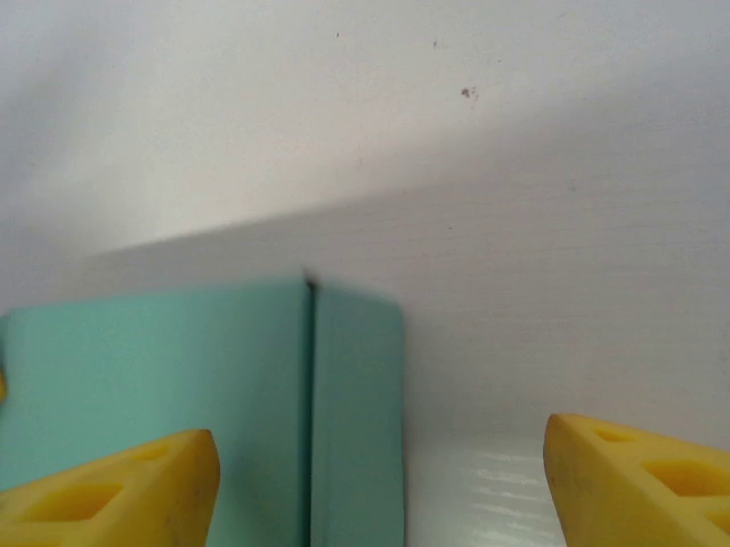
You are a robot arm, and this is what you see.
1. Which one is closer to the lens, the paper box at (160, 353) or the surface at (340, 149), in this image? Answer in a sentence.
I'd say the paper box at (160, 353).
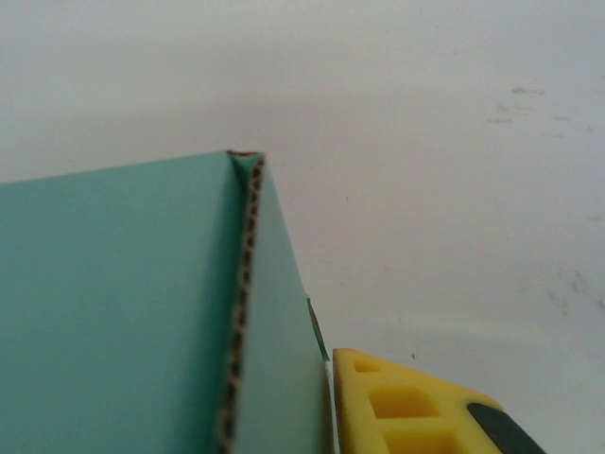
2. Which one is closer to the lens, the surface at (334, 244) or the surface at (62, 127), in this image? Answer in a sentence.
I'd say the surface at (334, 244).
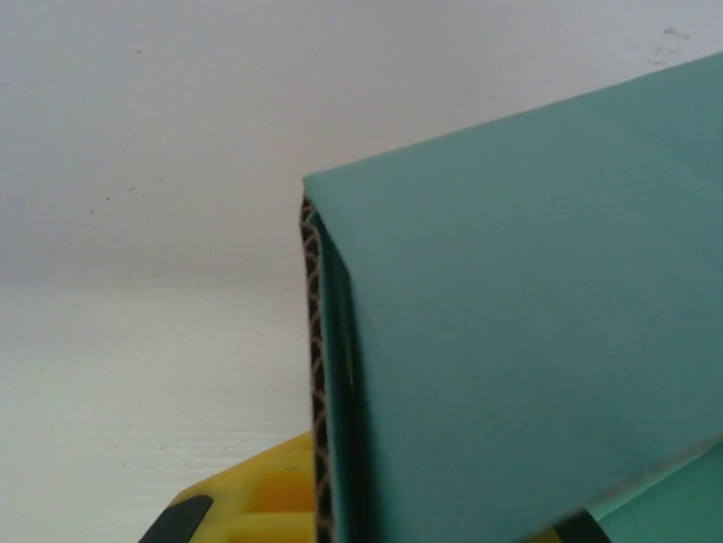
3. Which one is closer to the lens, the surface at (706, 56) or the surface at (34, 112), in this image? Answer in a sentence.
I'd say the surface at (34, 112).
